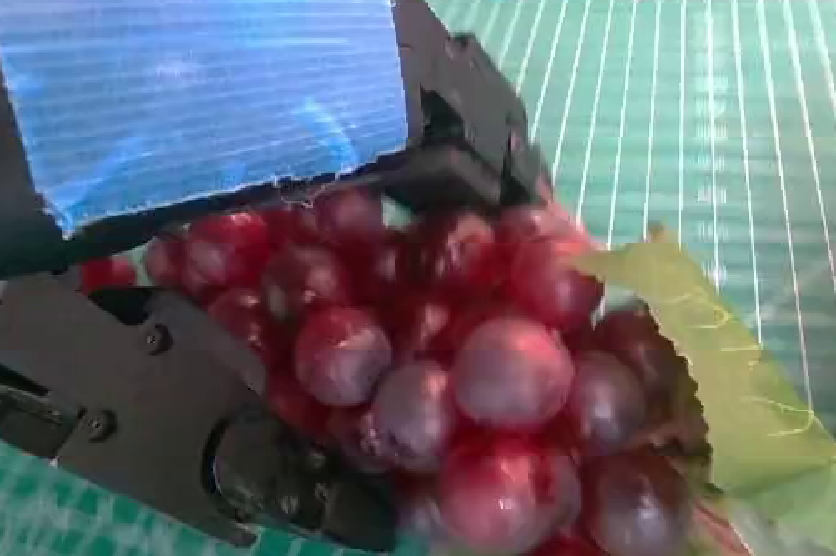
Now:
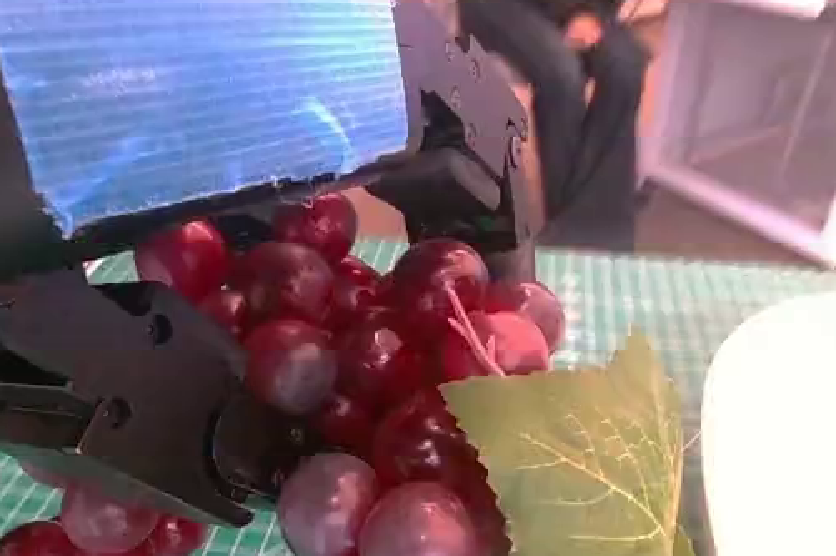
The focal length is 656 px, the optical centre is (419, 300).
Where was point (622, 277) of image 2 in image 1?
[771, 14]
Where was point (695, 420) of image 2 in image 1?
out of view
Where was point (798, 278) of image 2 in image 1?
out of view
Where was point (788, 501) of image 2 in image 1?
out of view
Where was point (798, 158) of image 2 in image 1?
out of view
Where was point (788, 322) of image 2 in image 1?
out of view
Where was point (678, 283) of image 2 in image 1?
out of view
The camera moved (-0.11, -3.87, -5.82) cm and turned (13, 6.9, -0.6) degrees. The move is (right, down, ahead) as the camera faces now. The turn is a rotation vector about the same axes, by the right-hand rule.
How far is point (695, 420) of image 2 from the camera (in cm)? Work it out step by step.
Match in image 1: out of view, so can't triangulate
Depth ≈ 27.1 cm
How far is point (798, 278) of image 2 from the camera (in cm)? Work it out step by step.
Match in image 1: out of view, so can't triangulate
Depth ≈ 35.5 cm
